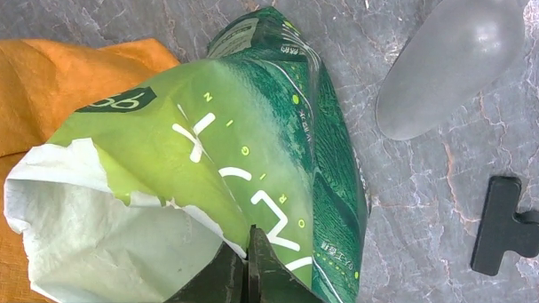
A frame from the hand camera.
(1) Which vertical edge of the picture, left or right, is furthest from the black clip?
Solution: Left
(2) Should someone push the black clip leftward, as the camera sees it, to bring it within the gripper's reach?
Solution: Yes
